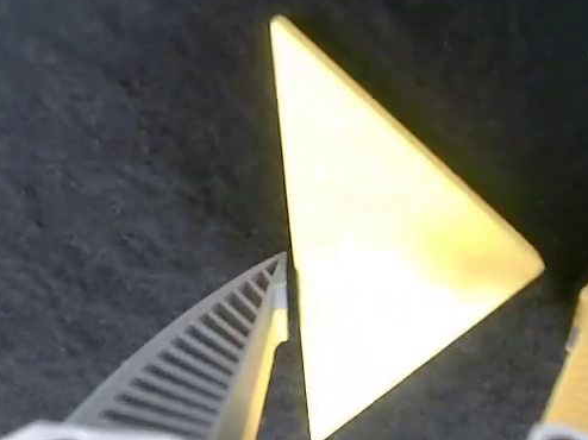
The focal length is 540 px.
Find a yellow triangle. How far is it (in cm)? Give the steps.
Location: (404, 256)
Edges: (291, 231), (492, 211)
Apparent size = √((492 − 291)² + (231 − 211)²) = 202 px
Actual size ≈ 4.0 cm
Depth = focal length × actual size / apparent size = 540 × 4.0 / 202 = 10.7 cm
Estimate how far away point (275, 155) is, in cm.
10.4
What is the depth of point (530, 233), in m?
0.106
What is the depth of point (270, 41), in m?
0.096
